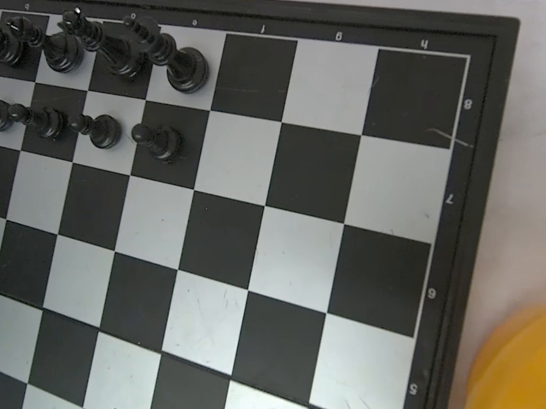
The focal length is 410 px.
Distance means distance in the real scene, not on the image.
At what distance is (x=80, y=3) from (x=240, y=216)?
0.143 meters

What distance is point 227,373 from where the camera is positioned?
0.595ft

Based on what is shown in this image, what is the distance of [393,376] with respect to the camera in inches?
6.33

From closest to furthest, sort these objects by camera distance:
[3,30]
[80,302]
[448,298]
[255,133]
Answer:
[448,298] → [255,133] → [80,302] → [3,30]

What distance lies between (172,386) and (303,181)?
10.6 cm

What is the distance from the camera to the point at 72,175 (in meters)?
0.214

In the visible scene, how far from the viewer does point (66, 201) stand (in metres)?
0.214

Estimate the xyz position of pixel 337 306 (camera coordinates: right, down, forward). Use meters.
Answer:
(0.026, 0.039, 0.169)

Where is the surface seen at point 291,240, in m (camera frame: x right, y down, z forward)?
(0.008, 0.014, 0.177)

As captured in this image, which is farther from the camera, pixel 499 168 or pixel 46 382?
pixel 46 382

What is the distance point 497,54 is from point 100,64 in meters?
0.186

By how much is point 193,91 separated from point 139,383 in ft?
0.432

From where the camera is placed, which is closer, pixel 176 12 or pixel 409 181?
pixel 409 181

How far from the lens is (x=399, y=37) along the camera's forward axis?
0.170m

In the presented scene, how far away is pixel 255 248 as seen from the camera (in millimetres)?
182

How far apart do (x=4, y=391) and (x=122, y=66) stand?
16.9 centimetres

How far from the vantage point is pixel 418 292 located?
6.31 inches

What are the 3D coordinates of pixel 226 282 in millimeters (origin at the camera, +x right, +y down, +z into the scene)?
(-21, 33, 185)

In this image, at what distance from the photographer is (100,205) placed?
0.680 feet

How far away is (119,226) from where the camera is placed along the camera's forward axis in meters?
0.203

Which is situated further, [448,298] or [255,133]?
[255,133]

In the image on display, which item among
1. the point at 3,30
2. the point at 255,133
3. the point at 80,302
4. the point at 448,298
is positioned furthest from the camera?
the point at 3,30

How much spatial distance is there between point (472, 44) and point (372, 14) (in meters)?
0.042
